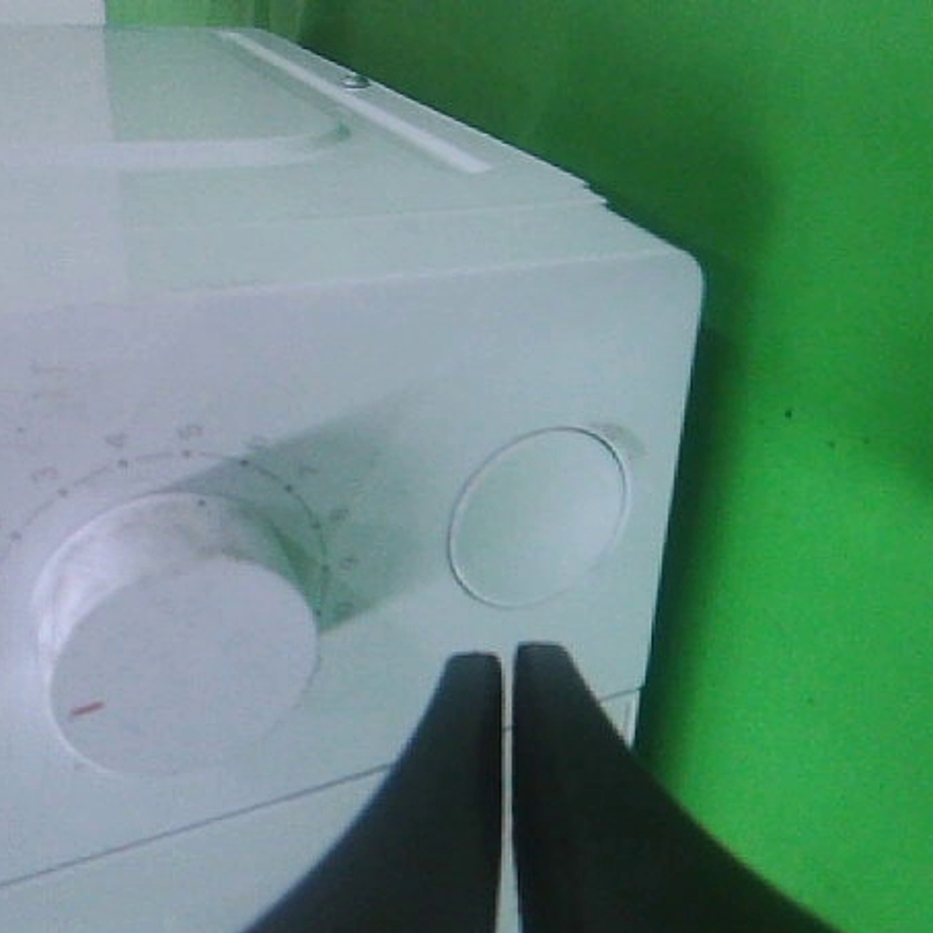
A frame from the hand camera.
Query: open gripper how much for the round button?
[a] 34 mm [b] 21 mm
Result: a
Query: How much distance separates the camera from the round button?
[a] 801 mm [b] 166 mm [c] 365 mm [d] 76 mm
Result: b
